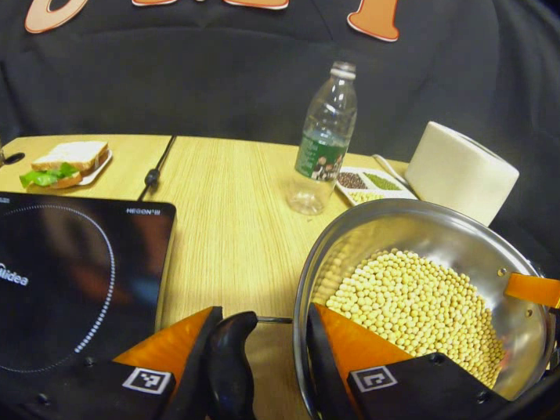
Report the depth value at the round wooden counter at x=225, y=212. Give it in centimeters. 32.3 cm
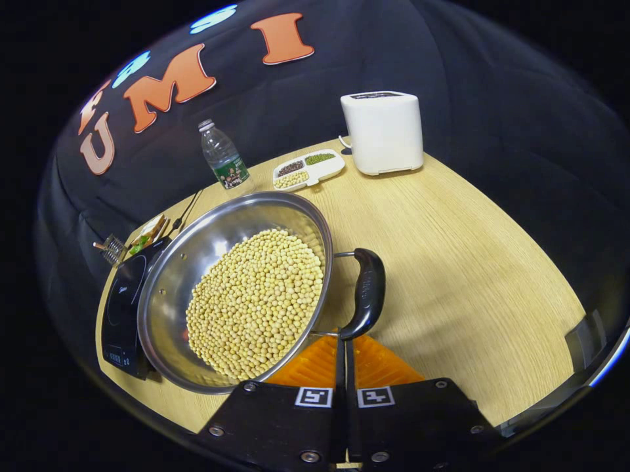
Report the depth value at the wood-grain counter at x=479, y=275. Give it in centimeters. 15.8 cm
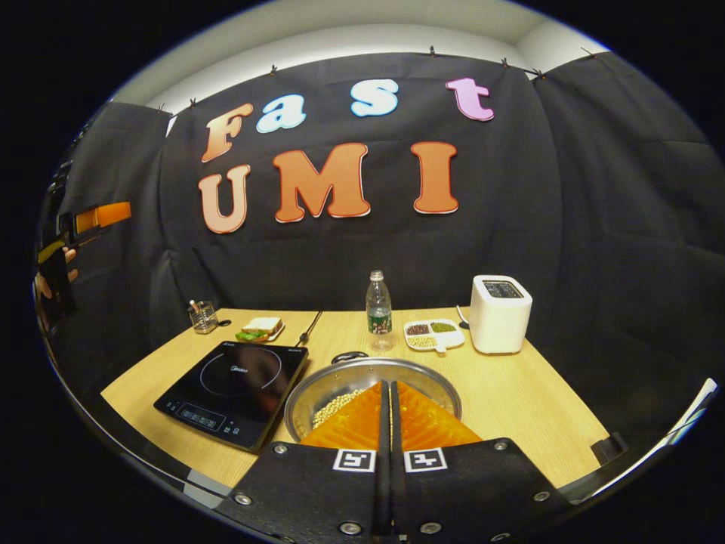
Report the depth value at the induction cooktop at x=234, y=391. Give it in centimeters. 35.6 cm
